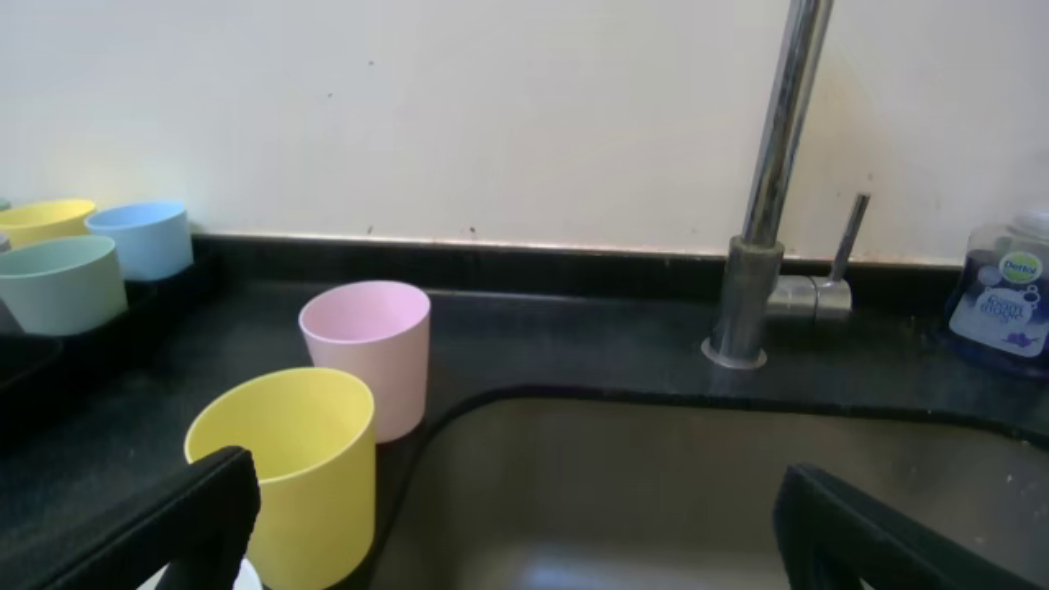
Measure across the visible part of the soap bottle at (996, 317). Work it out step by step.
Physical span ≈ 11.5 cm
Edge pixels: (996, 223), (996, 369)
Apparent span = 369 − 223 = 146 px
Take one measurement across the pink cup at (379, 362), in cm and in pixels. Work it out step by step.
Physical span ≈ 6.6 cm
Edge pixels: (312, 362), (428, 362)
Apparent span = 428 − 312 = 116 px
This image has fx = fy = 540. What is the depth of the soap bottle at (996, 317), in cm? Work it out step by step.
Depth = focal length × physical span ÷ apparent span = 540 × 11.5 ÷ 146 = 42.5 cm
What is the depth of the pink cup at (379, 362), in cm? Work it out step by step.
Depth = focal length × physical span ÷ apparent span = 540 × 6.6 ÷ 116 = 30.7 cm
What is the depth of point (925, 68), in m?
0.418
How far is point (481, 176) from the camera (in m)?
0.481
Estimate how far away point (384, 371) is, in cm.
30.4
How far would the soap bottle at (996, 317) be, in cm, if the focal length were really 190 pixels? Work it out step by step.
Depth = focal length × physical span ÷ apparent span = 190 × 11.5 ÷ 146 = 15.0 cm
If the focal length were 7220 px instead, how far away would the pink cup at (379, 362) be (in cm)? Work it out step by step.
Depth = focal length × physical span ÷ apparent span = 7220 × 6.6 ÷ 116 = 410.8 cm
